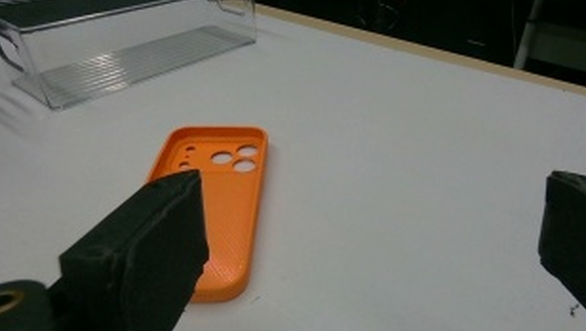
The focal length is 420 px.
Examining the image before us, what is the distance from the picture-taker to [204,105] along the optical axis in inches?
15.47

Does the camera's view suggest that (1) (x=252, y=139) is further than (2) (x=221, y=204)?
Yes

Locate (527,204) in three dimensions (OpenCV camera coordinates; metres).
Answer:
(0.161, 0.027, 0.267)

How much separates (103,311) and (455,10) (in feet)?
6.585

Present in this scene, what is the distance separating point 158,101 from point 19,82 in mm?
131

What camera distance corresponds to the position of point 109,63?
1.353 ft

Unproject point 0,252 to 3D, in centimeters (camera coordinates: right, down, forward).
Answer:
(-16.4, 4.9, 25.0)

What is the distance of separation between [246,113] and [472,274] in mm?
239

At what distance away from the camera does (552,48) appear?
1467 mm

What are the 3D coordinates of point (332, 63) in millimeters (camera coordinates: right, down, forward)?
(46, -117, 474)

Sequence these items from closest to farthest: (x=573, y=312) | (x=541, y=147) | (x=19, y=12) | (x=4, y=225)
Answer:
(x=573, y=312) → (x=4, y=225) → (x=541, y=147) → (x=19, y=12)

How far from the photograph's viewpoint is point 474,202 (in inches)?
10.66

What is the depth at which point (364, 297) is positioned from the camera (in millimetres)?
214

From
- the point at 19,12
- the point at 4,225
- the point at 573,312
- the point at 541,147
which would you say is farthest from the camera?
the point at 19,12

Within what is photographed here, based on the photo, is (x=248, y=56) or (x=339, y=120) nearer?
(x=339, y=120)

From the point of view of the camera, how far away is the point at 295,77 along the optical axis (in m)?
0.445

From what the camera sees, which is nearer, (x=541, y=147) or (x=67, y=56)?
(x=541, y=147)

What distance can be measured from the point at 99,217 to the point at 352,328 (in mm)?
172

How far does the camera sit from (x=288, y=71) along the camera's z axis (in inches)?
18.03

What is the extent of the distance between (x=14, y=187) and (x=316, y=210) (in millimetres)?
206

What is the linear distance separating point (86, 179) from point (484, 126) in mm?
320

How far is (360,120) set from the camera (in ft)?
1.201

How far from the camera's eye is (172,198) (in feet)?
0.265
